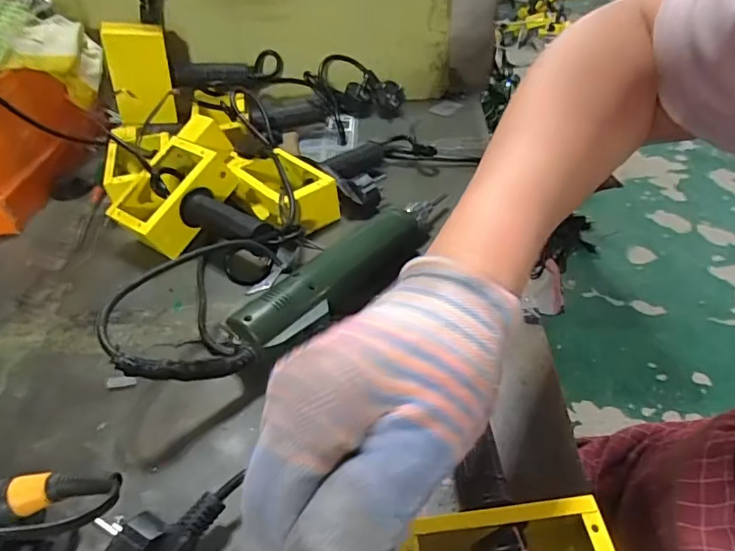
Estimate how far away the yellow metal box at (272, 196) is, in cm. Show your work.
Opposite edges: (227, 163), (341, 217)
Actual span ~ 12.1 cm
Span in pixels = sqrt((341 - 227)**2 + (217 - 163)**2) = 126 px
Focal length ~ 520 px
Depth = focal length * actual span / span in pixels = 520 * 12.1 / 126 = 49.9 cm
